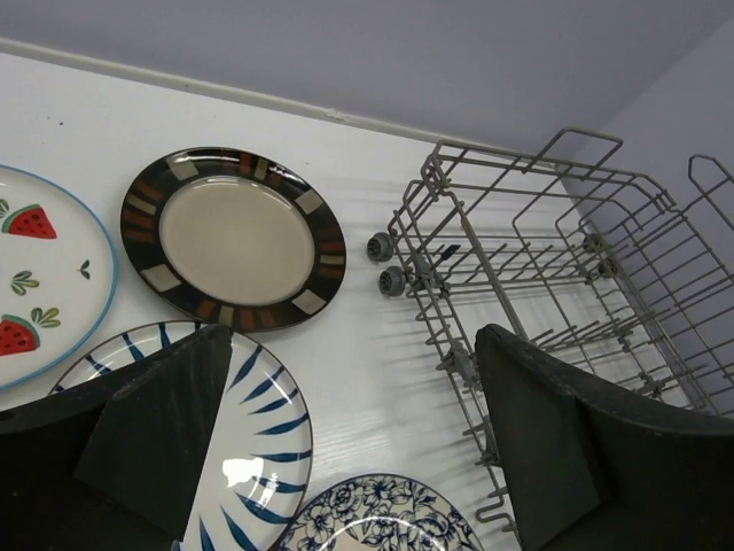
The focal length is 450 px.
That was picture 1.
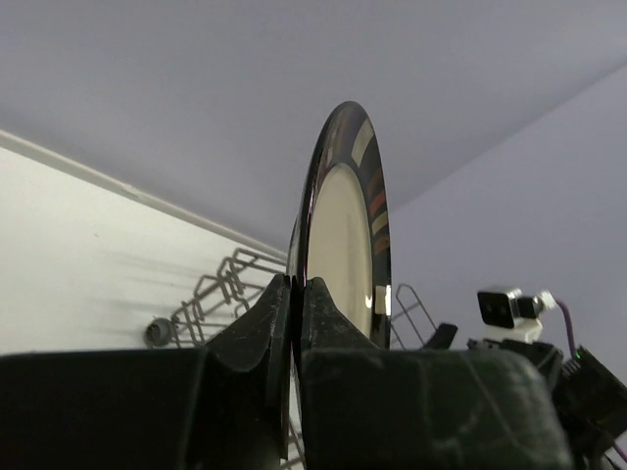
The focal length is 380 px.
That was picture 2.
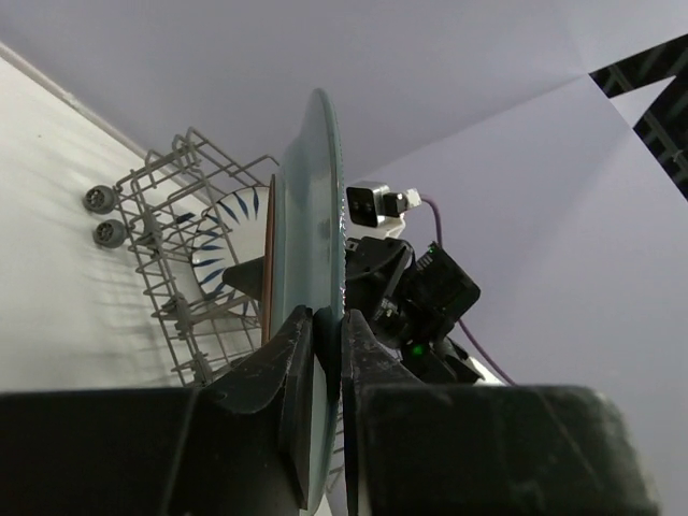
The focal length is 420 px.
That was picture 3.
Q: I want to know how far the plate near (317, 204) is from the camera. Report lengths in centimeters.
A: ~15.6 centimeters
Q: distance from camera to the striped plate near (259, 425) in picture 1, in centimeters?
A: ~37.8 centimeters
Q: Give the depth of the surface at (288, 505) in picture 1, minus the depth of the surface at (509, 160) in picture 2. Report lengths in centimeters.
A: -50.7 centimeters
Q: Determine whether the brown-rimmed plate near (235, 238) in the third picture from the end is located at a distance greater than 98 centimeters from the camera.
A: No
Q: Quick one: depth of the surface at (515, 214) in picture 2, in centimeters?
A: ~82.5 centimeters
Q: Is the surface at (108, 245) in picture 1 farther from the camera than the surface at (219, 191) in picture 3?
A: No
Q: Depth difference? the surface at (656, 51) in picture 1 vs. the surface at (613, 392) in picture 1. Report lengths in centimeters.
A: ~67.3 centimeters
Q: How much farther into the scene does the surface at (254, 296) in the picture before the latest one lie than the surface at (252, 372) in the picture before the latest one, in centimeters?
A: ~66.1 centimeters
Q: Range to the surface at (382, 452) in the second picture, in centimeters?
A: ~2.9 centimeters
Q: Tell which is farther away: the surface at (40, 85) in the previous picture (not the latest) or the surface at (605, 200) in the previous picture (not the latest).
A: The surface at (605, 200) in the previous picture (not the latest)
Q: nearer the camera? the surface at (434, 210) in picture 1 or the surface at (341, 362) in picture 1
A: The surface at (341, 362) in picture 1
